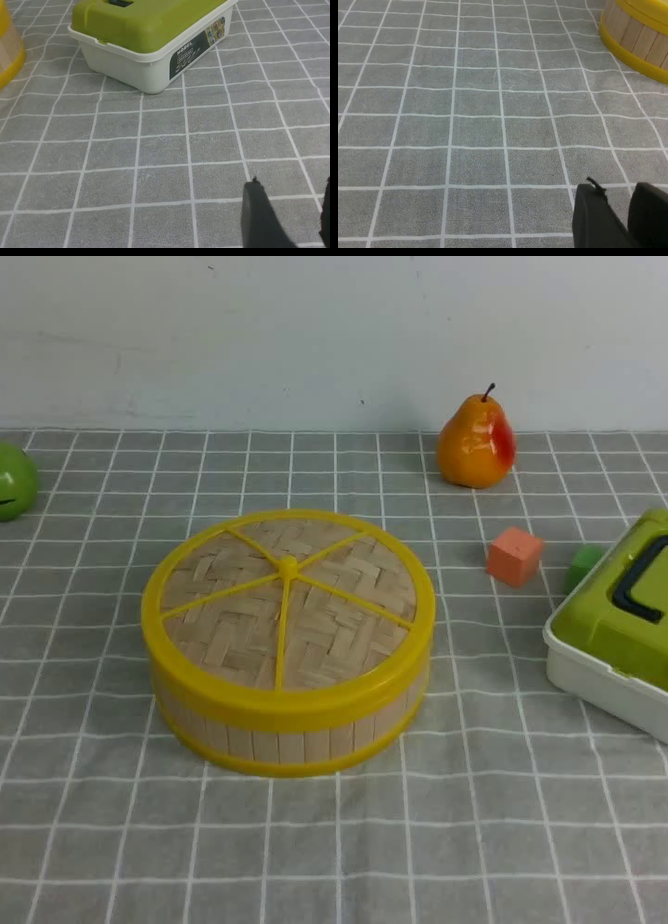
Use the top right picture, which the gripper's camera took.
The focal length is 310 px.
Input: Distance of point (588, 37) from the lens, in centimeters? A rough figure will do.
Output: 42 cm
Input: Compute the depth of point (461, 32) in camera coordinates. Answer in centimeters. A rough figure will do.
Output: 40 cm
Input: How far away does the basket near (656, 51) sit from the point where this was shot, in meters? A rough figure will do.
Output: 0.35 m
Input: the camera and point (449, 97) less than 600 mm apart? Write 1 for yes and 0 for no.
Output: 1
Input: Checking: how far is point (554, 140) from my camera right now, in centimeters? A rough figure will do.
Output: 28 cm
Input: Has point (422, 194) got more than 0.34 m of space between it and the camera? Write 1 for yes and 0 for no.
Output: 0
